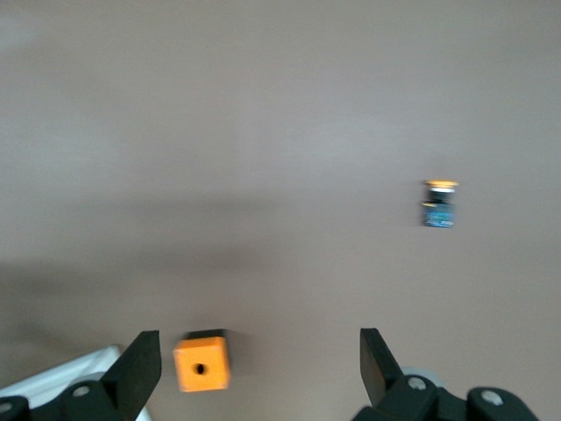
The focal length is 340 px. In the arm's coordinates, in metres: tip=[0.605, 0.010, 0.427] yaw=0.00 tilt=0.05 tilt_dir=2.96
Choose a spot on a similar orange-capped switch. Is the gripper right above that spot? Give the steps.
Similar orange-capped switch: at (202, 354)
Spot straight below the gripper: (285, 219)
Gap right in the picture ≈ -0.140 m
Gap up in the picture ≈ -0.216 m
Picture right, in the arm's axes = (cos(yaw), sin(yaw)) = (cos(0.00), sin(0.00)) = (1.000, 0.000)
Picture up, in the arm's axes = (-sin(yaw), cos(yaw)) = (0.000, 1.000)
Move = gap right × picture right + gap up × picture up = -0.140 × (1.000, 0.000) + (-0.216) × (0.000, 1.000) = (-0.140, -0.216) m
Target = tip + move = (0.605, 0.010) + (-0.140, -0.216) = (0.465, -0.206) m
Distance to move = √((-0.140)² + (-0.216)²) = 0.257 m
Lined up (within 0.02 m)? 0.257 ≥ 0.02, so no
